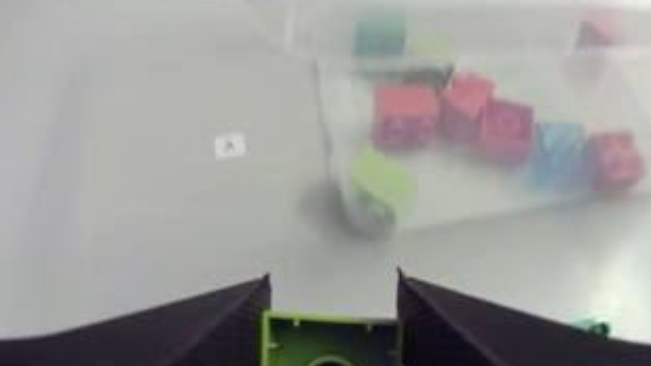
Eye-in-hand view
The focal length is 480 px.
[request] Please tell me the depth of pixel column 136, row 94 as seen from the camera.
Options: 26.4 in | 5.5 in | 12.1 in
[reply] 12.1 in
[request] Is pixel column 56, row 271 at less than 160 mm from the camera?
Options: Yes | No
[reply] No
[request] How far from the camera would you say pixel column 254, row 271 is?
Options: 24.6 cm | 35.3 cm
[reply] 24.6 cm
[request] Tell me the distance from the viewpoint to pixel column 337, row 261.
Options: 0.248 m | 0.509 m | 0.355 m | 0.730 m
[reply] 0.248 m
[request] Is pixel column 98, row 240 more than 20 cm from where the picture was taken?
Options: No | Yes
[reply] Yes
